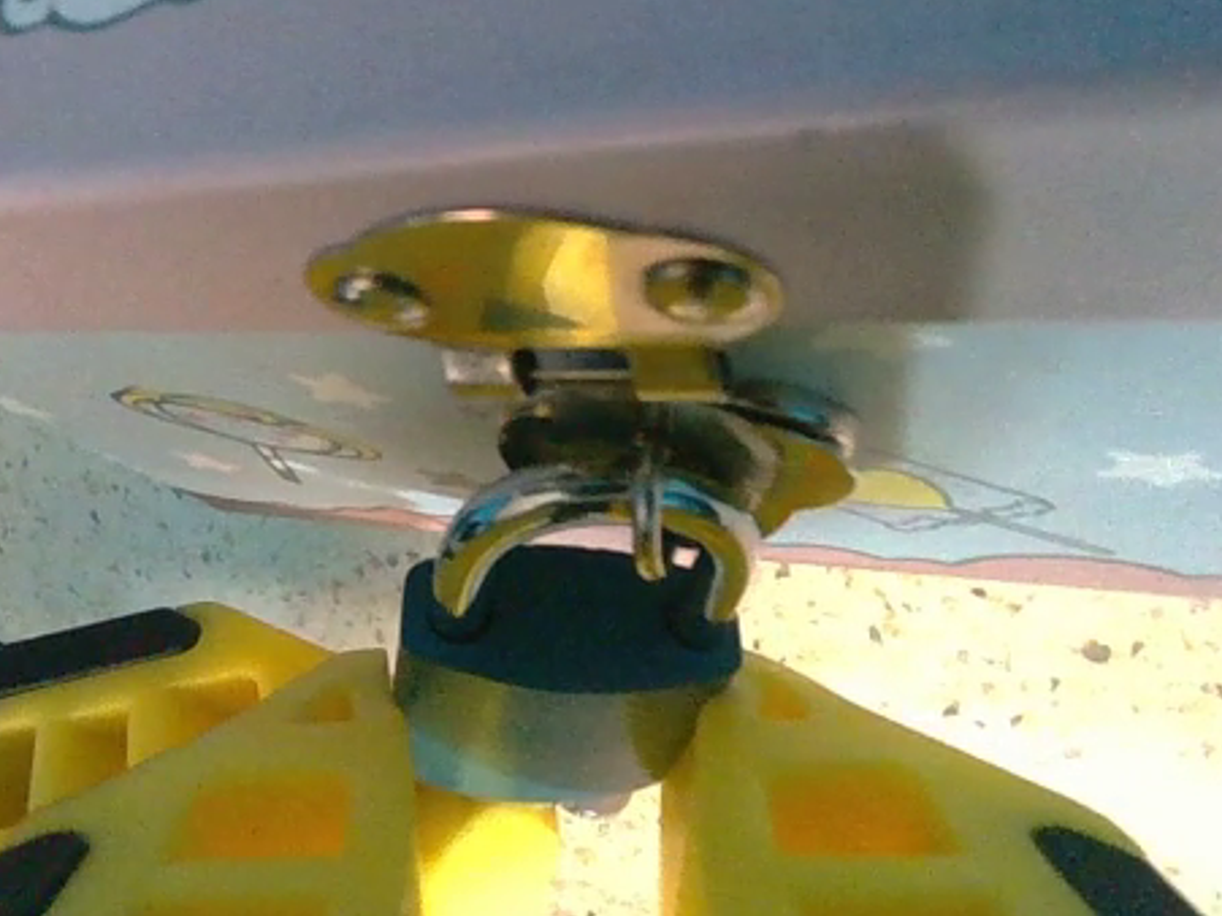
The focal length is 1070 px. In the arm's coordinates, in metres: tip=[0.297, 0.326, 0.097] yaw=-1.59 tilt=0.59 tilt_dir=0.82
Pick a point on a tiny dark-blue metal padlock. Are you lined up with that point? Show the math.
Tiny dark-blue metal padlock: pixel (562, 654)
Spot straight below the gripper: (790, 502)
Error right in the picture ≈ 0.008 m, ignoring height (the point only appears left of the landing spot because of the viewpoint)
Error up in the picture ≈ 0.012 m, ignoring height (the point only appears below the landing spot because of the viewpoint)
Picture right, in the arm's axes = (cos(yaw), sin(yaw)) = (cos(-1.59), sin(-1.59)) = (-0.019, -1.000)
Picture up, in the arm's axes = (-sin(yaw), cos(yaw)) = (1.000, -0.019)
Move = error right × picture right + error up × picture up = 0.008 × (-0.019, -1.000) + 0.012 × (1.000, -0.019) = (0.012, -0.008) m
Target = tip + move = (0.297, 0.326) + (0.012, -0.008) = (0.309, 0.318) m
Length of the move = √(0.012² + (-0.008)²) = 0.014 m
Lined up (within 0.02 m)? 0.014 < 0.02, so yes
